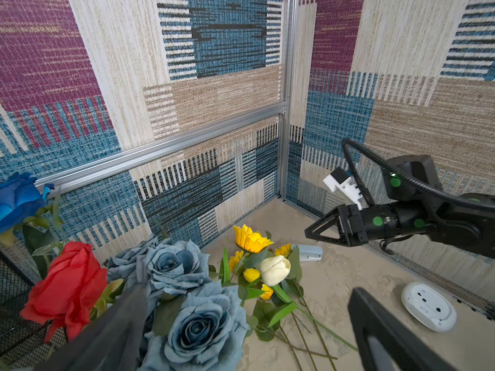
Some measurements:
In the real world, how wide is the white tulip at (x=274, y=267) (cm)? 4.5cm
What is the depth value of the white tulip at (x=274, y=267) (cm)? 29.2cm
